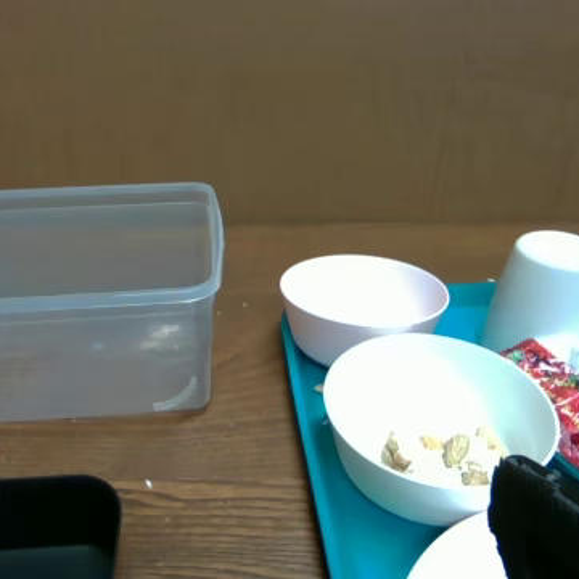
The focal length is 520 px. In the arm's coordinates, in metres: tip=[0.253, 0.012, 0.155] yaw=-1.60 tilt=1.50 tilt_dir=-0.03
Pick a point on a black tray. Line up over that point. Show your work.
Black tray: pixel (58, 512)
Spot straight below the gripper: below the image
Offset right in the image ≈ -0.091 m
Offset up in the image ≈ 0.101 m
Image right, in the arm's axes = (cos(yaw), sin(yaw)) = (cos(-1.60), sin(-1.60)) = (-0.029, -1.000)
Image up, in the arm's axes = (-sin(yaw), cos(yaw)) = (1.000, -0.029)
Move = offset right × image right + offset up × image up = -0.091 × (-0.029, -1.000) + 0.101 × (1.000, -0.029) = (0.104, 0.088) m
New position = tip + move = (0.253, 0.012) + (0.104, 0.088) = (0.357, 0.100) m
Length of the move = √(0.104² + 0.088²) = 0.136 m
Lined up before moving (within 0.02 m)? 0.136 ≥ 0.02, so no
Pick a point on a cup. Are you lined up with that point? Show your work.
Cup: pixel (544, 306)
Spot straight below the gripper: below the image
Offset right in the image ≈ 0.201 m
Offset up in the image ≈ 0.231 m
Image right, in the arm's axes = (cos(yaw), sin(yaw)) = (cos(-1.60), sin(-1.60)) = (-0.029, -1.000)
Image up, in the arm's axes = (-sin(yaw), cos(yaw)) = (1.000, -0.029)
Move = offset right × image right + offset up × image up = 0.201 × (-0.029, -1.000) + 0.231 × (1.000, -0.029) = (0.225, -0.208) m
New position = tip + move = (0.253, 0.012) + (0.225, -0.208) = (0.478, -0.196) m
Length of the move = √(0.225² + (-0.208)²) = 0.306 m
Lined up (within 0.02 m)? 0.306 ≥ 0.02, so no
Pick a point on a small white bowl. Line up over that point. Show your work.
Small white bowl: pixel (359, 298)
Spot straight below the gripper: below the image
Offset right in the image ≈ 0.093 m
Offset up in the image ≈ 0.299 m
Image right, in the arm's axes = (cos(yaw), sin(yaw)) = (cos(-1.60), sin(-1.60)) = (-0.029, -1.000)
Image up, in the arm's axes = (-sin(yaw), cos(yaw)) = (1.000, -0.029)
Move = offset right × image right + offset up × image up = 0.093 × (-0.029, -1.000) + 0.299 × (1.000, -0.029) = (0.296, -0.102) m
New position = tip + move = (0.253, 0.012) + (0.296, -0.102) = (0.549, -0.090) m
Length of the move = √(0.296² + (-0.102)²) = 0.313 m
Lined up before moving (within 0.02 m)? 0.313 ≥ 0.02, so no
